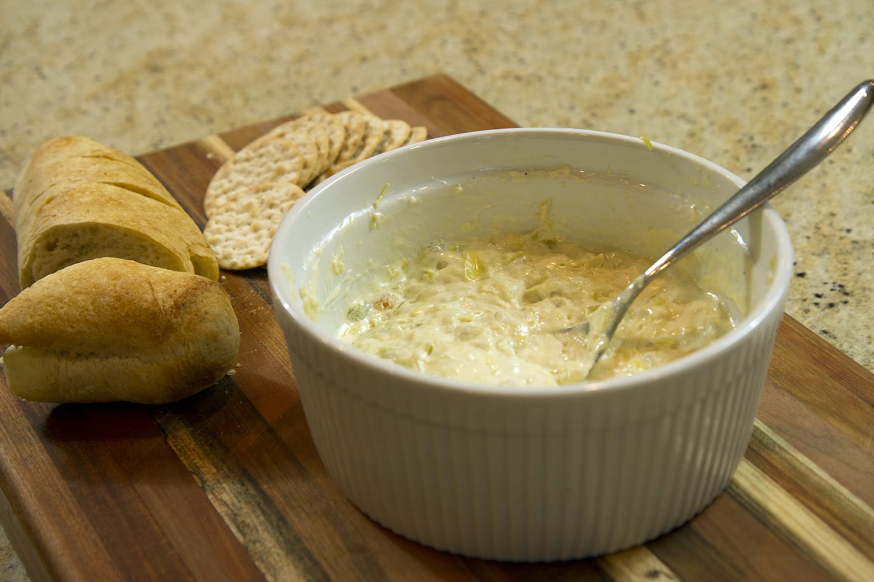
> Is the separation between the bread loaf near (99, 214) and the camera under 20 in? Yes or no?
No
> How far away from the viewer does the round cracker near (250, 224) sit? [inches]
27.6 in
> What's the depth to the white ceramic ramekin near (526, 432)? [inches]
18.5 in
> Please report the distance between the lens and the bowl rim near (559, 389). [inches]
18.2 in
